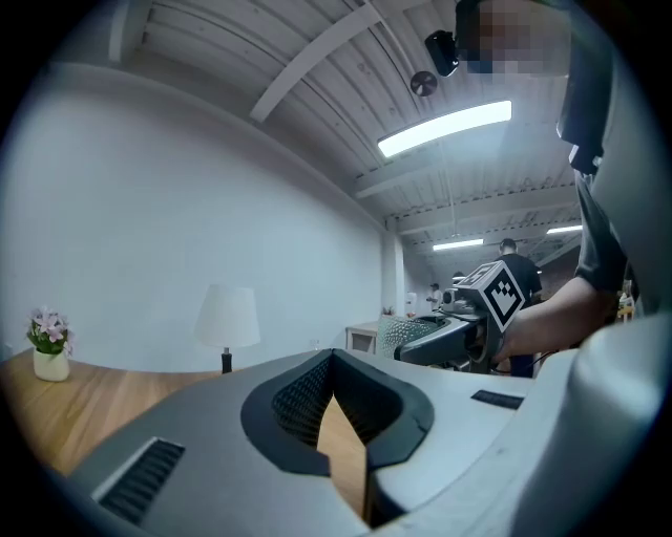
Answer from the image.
<question>How much further away from here is the spot at (424, 259) than the spot at (381, 121)?</question>
<answer>306.9 centimetres</answer>
<question>What distance separates the spot at (285, 277) from the camera?</question>
<answer>119.6 centimetres</answer>
<question>Distance of the spot at (290, 132) from the lens?</question>
<answer>116.9 centimetres</answer>
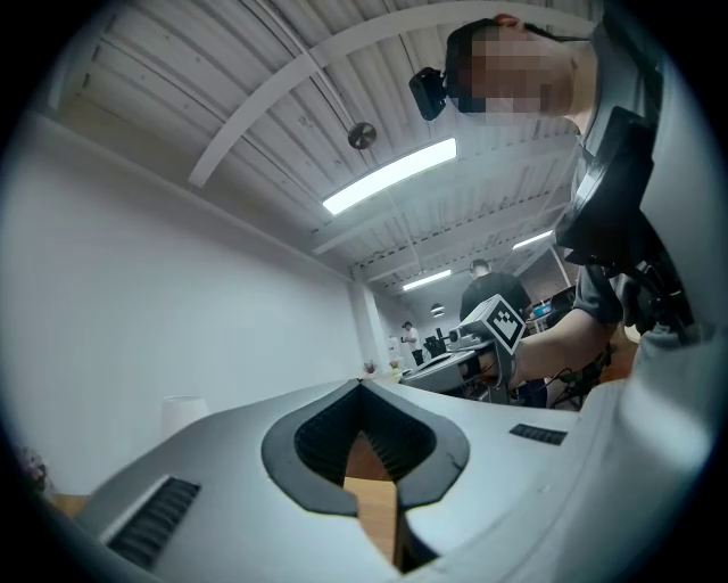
<question>How much further away from here is the spot at (282, 191) than the spot at (239, 338)?</question>
<answer>35.6 centimetres</answer>
<question>What distance separates the spot at (340, 131) from the camera?</question>
<answer>100.2 centimetres</answer>
<question>Distance of the spot at (267, 235) from the lens?</question>
<answer>140.3 centimetres</answer>
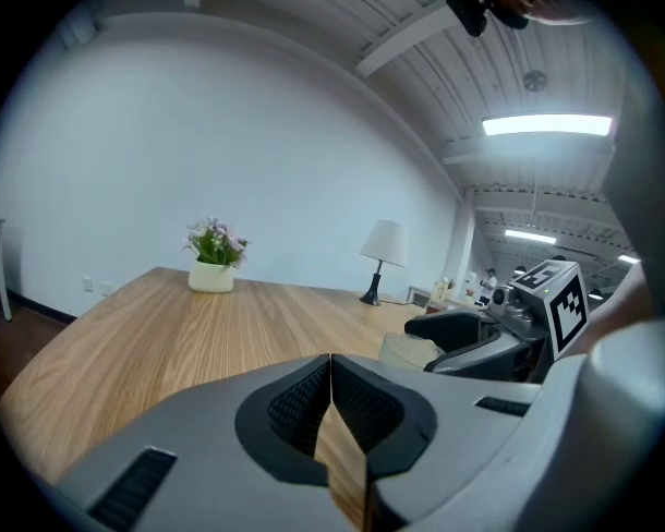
<question>How much further away from here is the spot at (257, 196) than the spot at (314, 342)?</question>
<answer>58.6 centimetres</answer>
<question>What distance separates the spot at (393, 286) from the camera?</question>
<answer>166.2 centimetres</answer>
<question>Distance of the spot at (391, 127) from the lens?</question>
<answer>121.7 centimetres</answer>
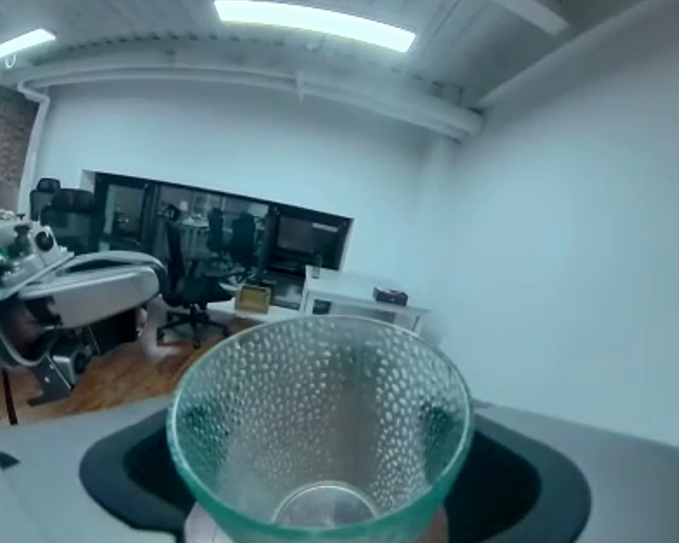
<question>What distance separates the spot at (410, 180) from the camera?</question>
<answer>235.6 centimetres</answer>
<question>Distance of the spot at (534, 315) from the lens?</question>
<answer>105.5 centimetres</answer>
